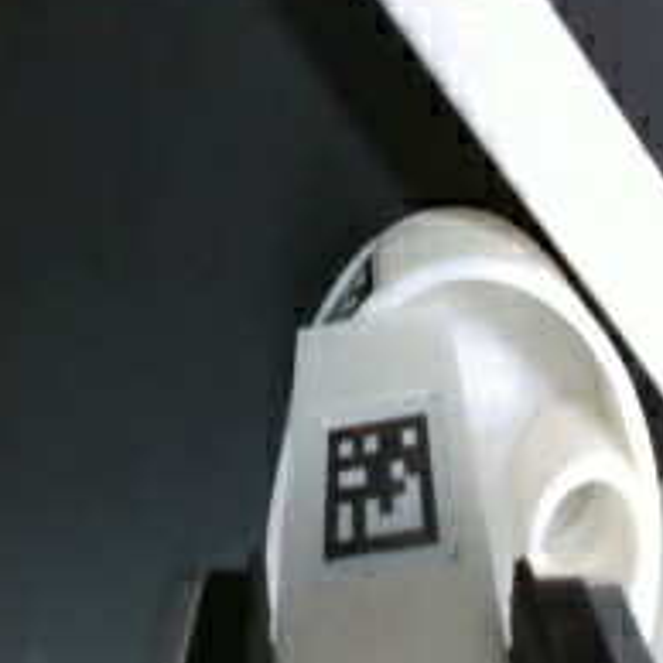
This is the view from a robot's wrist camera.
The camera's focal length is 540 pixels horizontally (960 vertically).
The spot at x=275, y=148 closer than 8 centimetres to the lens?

no

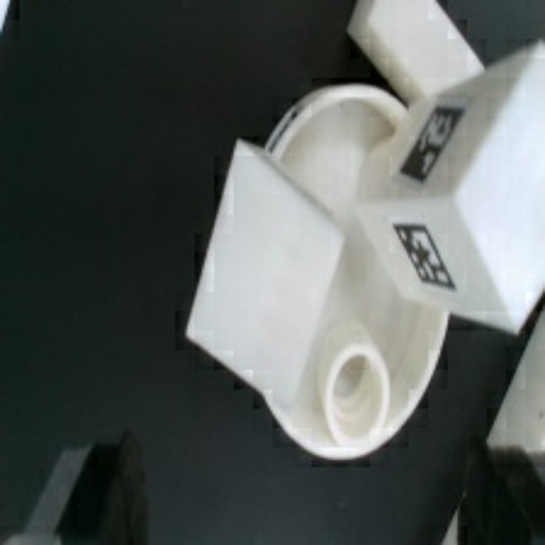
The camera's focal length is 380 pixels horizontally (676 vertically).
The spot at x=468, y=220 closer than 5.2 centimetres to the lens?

no

